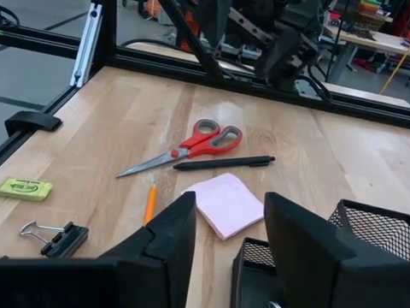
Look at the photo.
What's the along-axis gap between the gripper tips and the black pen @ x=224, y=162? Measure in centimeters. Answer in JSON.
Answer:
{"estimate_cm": 23.2}
